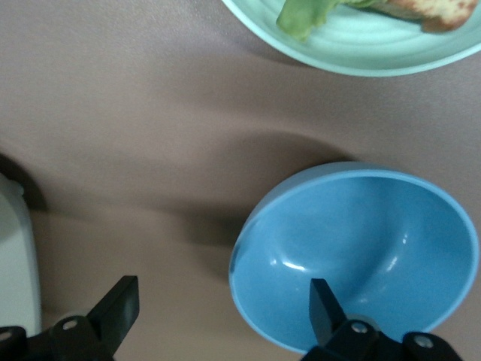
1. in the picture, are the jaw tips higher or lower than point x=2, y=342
higher
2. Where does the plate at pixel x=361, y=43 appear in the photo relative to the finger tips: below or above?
above
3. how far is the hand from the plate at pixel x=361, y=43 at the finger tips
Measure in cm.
15.4 cm
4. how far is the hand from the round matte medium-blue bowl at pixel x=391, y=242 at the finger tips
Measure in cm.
12.5 cm
